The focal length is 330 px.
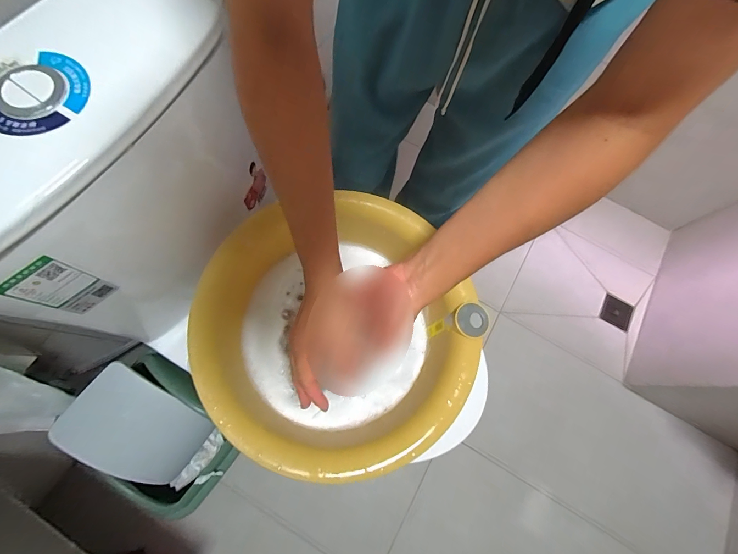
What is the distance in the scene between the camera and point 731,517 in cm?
92.5

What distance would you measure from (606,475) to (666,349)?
16.53 inches

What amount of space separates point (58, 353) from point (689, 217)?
1.589 metres

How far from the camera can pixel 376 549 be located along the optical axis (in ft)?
2.668

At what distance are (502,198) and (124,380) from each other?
0.636 m

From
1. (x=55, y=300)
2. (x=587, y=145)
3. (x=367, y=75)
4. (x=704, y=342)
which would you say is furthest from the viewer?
(x=704, y=342)

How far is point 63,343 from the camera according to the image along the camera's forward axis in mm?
580

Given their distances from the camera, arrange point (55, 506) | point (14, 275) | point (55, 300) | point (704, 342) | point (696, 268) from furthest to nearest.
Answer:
point (696, 268) → point (704, 342) → point (55, 506) → point (55, 300) → point (14, 275)

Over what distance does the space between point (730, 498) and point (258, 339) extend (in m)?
1.379

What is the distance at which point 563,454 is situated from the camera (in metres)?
1.041

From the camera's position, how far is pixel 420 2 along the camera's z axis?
0.361 metres

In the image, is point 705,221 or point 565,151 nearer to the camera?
point 565,151

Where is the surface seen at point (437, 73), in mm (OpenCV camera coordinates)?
(87, -258, 413)

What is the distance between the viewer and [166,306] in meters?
0.550

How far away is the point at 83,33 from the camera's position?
1.136 ft

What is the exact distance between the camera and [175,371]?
0.637m

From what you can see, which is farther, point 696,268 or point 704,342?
point 696,268

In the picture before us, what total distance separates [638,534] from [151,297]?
1364mm

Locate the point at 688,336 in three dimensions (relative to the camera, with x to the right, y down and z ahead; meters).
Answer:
(0.865, 0.161, 0.880)

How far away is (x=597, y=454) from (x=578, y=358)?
29.0 centimetres

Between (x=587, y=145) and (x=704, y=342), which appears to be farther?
(x=704, y=342)

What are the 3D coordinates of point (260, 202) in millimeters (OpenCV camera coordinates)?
(-195, -134, 587)

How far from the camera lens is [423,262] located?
1.080 feet
